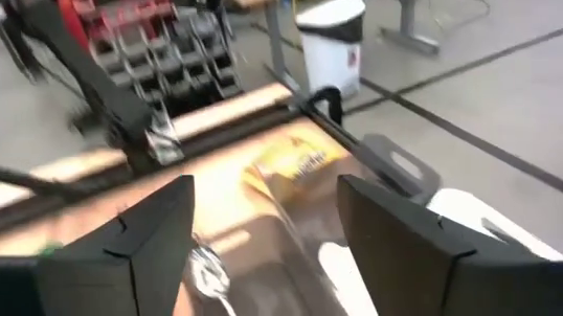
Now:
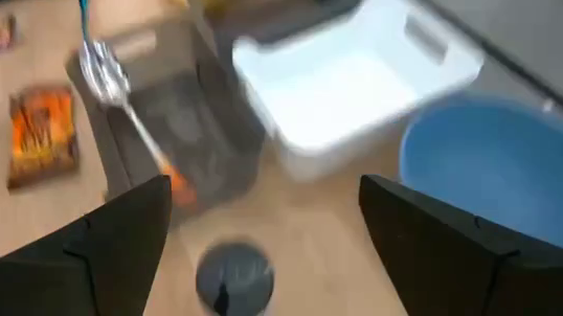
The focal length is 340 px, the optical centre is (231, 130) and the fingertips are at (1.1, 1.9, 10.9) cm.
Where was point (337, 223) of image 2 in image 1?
out of view
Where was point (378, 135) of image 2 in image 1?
out of view
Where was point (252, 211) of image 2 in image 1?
out of view
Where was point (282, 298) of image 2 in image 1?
out of view
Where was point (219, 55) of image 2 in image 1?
[304, 250]
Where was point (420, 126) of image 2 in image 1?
out of view
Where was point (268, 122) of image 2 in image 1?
out of view
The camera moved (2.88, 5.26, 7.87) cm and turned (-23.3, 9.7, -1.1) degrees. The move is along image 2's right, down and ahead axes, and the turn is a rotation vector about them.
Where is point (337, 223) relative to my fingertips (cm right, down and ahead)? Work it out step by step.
In image 1: out of view, so can't triangulate
Depth ≈ 31.2 cm
Right of the camera = (x - centre x) * depth / focal length = (337 - 231) * 31.2 / 340 = 9.7 cm
Down from the camera = (y - centre y) * depth / focal length = (223 - 130) * 31.2 / 340 = 8.5 cm
Offset = (right, down, depth) - fingertips = (9.7, 8.5, 31.2) - (1.1, 1.9, 10.9) = (8.6, 6.6, 20.3) cm
Between the fingers? no
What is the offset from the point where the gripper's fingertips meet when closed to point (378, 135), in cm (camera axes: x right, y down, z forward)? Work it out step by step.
In image 1: out of view, so can't triangulate
Depth ≈ 30.0 cm
Right of the camera = (x - centre x) * depth / focal length = (378 - 231) * 30.0 / 340 = 13.0 cm
Down from the camera = (y - centre y) * depth / focal length = (135 - 130) * 30.0 / 340 = 0.4 cm
Offset = (right, down, depth) - fingertips = (13.0, 0.4, 30.0) - (1.1, 1.9, 10.9) = (11.9, -1.5, 19.1) cm
Between the fingers? no
